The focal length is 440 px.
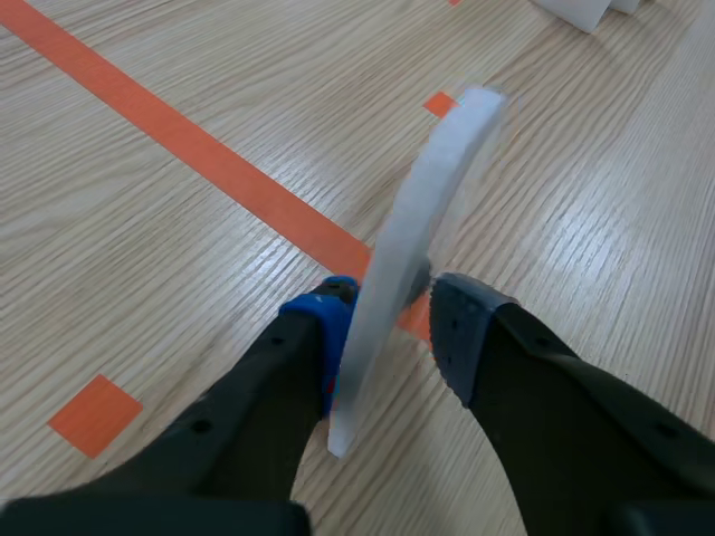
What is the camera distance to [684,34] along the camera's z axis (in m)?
0.329

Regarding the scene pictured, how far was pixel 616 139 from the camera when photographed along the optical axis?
0.250 metres

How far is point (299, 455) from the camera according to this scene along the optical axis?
0.372 feet

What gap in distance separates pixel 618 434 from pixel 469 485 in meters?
0.081

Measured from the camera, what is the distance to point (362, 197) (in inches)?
7.81

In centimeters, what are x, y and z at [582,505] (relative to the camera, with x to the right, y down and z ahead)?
(4.2, 4.3, 8.2)

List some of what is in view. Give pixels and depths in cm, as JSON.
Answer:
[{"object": "card", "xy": [422, 212], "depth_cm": 9.1}]

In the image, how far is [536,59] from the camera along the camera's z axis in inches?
11.00

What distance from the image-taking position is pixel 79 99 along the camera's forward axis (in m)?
0.204

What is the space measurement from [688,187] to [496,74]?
0.409 feet

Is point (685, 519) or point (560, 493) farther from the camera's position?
point (560, 493)

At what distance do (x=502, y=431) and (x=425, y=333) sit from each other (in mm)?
62

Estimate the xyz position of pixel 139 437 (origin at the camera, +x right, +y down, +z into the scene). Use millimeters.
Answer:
(-69, 50, 135)

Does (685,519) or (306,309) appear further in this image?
(306,309)

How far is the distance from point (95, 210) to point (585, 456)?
0.186m

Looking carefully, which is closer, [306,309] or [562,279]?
[306,309]

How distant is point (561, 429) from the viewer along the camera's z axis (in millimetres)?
88

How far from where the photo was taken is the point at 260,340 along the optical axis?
0.107 metres
